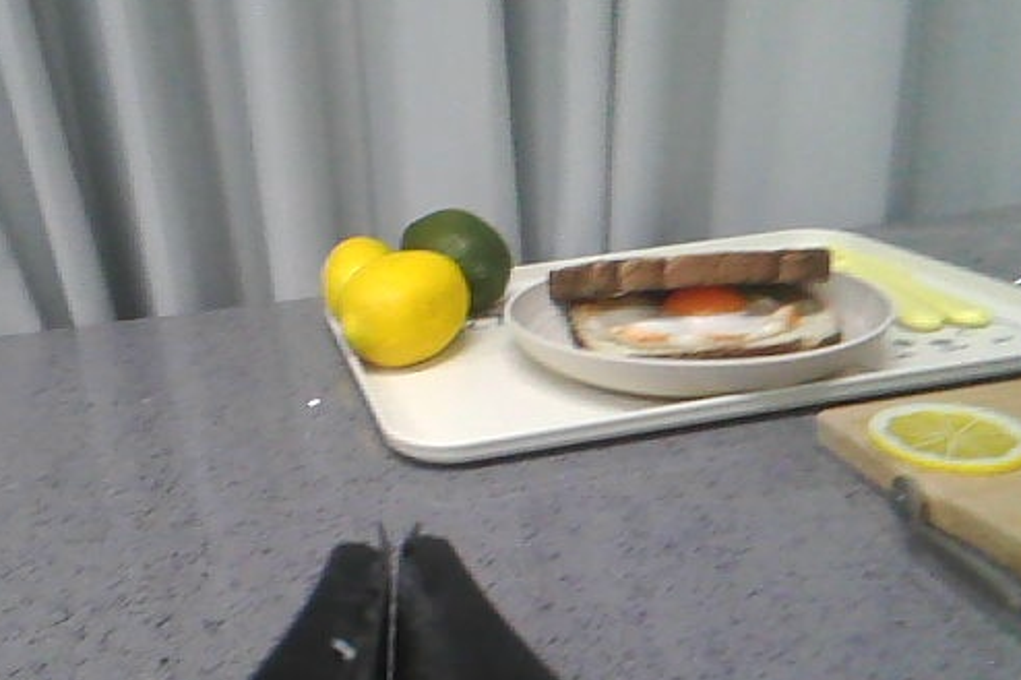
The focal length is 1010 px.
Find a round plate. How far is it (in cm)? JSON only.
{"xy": [862, 306], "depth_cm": 55.1}
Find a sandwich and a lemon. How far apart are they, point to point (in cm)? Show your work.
Sandwich: pixel (705, 302), depth ≈ 53.7 cm
Lemon: pixel (404, 302), depth ≈ 55.2 cm
Difference across the image ≈ 15.9 cm
Depth difference = 55.2 − 53.7 = 1.5 cm
Total distance = √(difference across the image² + depth difference²) = √(15.9² + 1.5²) = 16.0 cm
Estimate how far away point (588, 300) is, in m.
0.561
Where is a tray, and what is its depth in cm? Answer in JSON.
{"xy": [480, 404], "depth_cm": 52.0}
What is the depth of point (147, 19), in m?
0.670
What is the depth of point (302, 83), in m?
0.694
